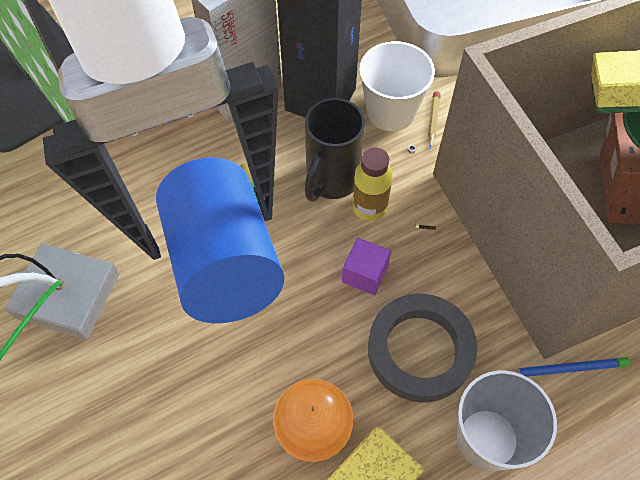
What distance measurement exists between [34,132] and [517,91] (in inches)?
23.25

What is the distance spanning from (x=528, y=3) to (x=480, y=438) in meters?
0.627

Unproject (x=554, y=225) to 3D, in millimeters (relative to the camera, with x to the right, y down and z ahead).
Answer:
(213, -13, 646)

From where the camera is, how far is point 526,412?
0.697 metres

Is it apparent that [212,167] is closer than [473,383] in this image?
Yes

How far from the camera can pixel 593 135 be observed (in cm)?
90.6

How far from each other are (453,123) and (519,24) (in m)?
0.227

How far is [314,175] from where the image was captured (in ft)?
2.558

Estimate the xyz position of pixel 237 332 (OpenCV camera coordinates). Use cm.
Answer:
(-9.1, 10.2, 78.4)

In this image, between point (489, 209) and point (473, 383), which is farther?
point (489, 209)

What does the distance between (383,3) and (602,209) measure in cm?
41.4

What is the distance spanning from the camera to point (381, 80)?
91.8cm

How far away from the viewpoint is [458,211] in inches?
33.36

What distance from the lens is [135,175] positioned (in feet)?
2.893

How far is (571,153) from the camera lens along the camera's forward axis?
2.929 ft

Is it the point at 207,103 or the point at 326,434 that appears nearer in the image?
the point at 207,103

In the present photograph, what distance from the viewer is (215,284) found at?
0.485 metres
